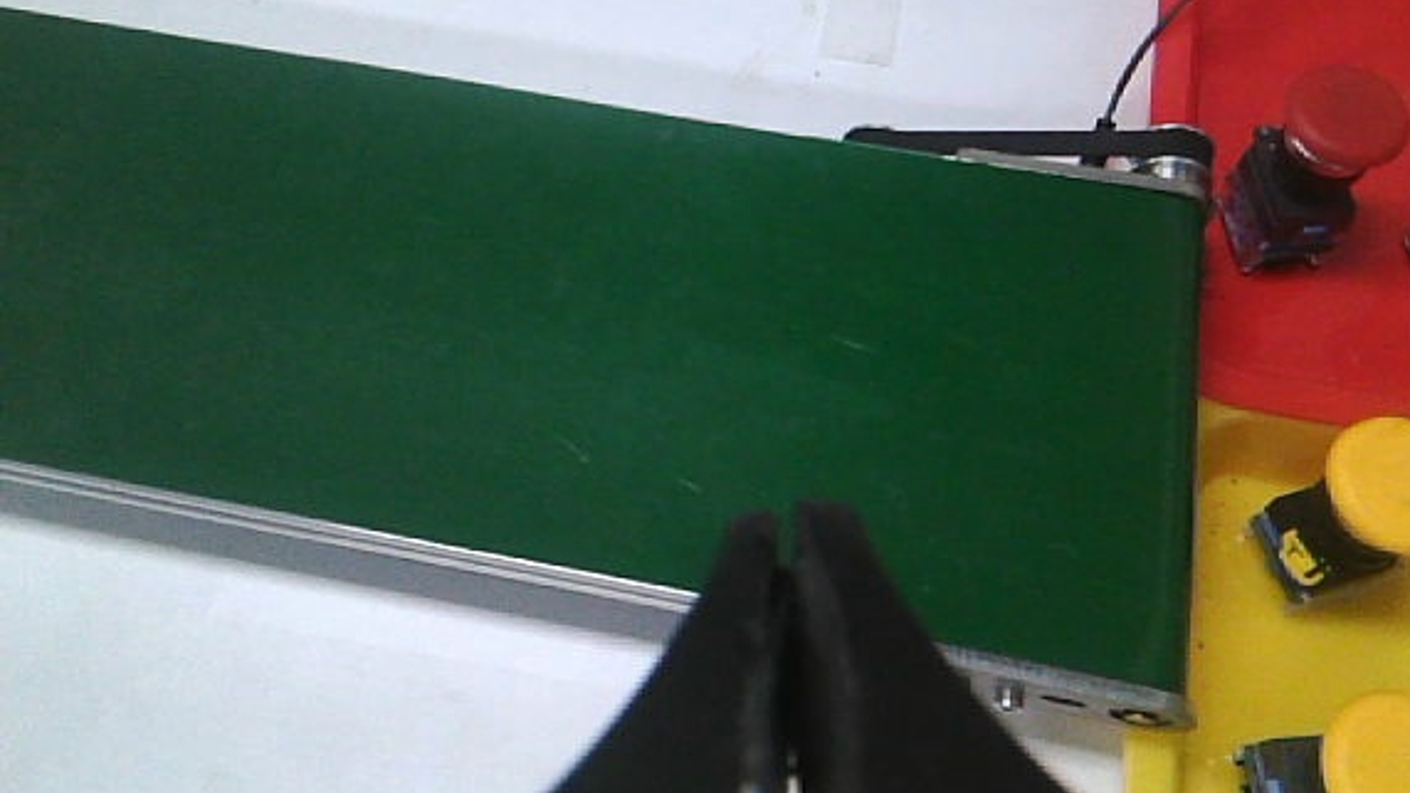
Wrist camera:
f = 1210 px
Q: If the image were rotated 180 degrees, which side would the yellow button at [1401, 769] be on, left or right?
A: Left.
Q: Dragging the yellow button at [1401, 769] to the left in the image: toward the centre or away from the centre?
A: Toward the centre.
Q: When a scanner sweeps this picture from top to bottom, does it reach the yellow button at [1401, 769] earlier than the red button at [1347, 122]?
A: No.
